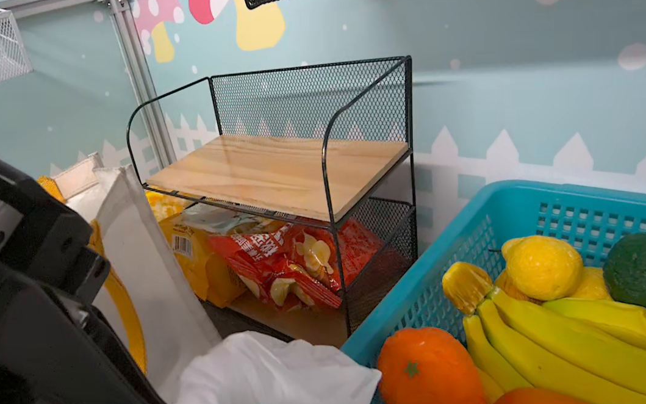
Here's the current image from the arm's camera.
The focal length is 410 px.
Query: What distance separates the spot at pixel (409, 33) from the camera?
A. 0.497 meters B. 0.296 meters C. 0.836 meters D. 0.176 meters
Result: A. 0.497 meters
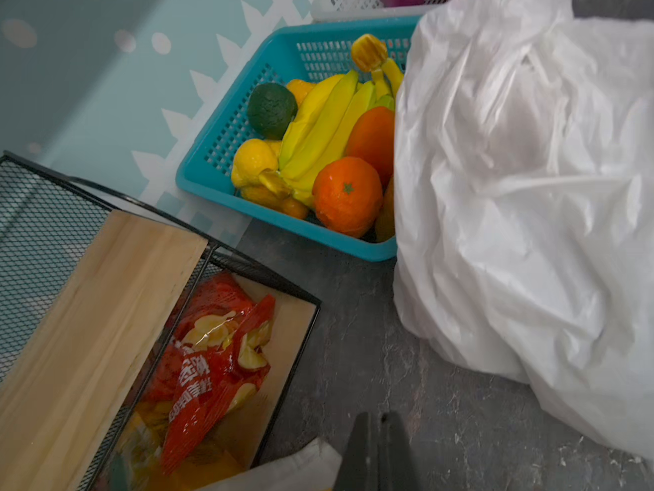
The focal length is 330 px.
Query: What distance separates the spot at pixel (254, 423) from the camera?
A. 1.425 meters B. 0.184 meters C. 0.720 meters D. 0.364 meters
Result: D. 0.364 meters
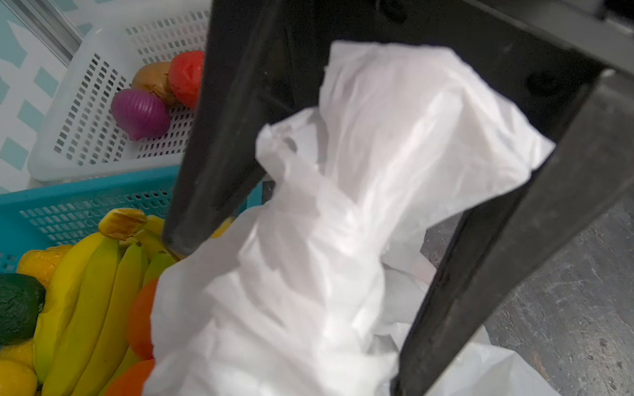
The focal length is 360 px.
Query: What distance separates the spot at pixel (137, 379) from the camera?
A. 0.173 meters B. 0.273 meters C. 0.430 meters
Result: B. 0.273 meters
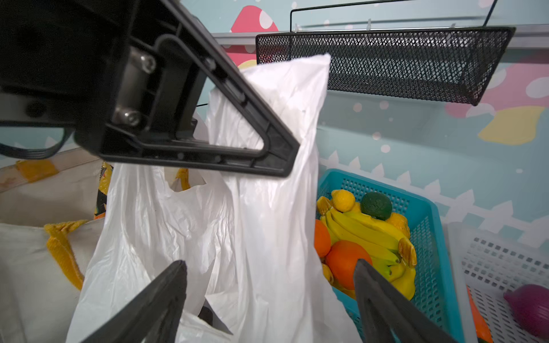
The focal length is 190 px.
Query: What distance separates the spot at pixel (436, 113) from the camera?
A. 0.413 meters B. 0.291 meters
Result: A. 0.413 meters
